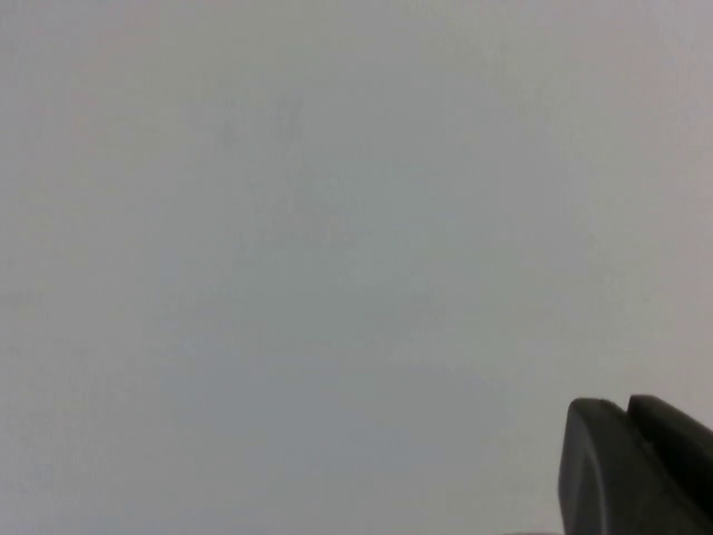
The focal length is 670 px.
<question>I want to know how far point (607, 472) is from the camera.
a. 3.4 inches b. 1.6 inches</question>
<answer>a</answer>
<question>how far away is point (305, 89) from the camera in this shot
a. 8.1 inches b. 12.6 inches c. 5.2 inches d. 3.3 inches</question>
<answer>b</answer>
<question>i need the depth for point (596, 433)
a. 3.8 inches b. 6.3 inches c. 10.4 inches d. 17.3 inches</question>
<answer>a</answer>
<question>Work out how far point (587, 503) is from the camera's viewpoint.
a. 3.8 inches b. 2.6 inches</question>
<answer>a</answer>
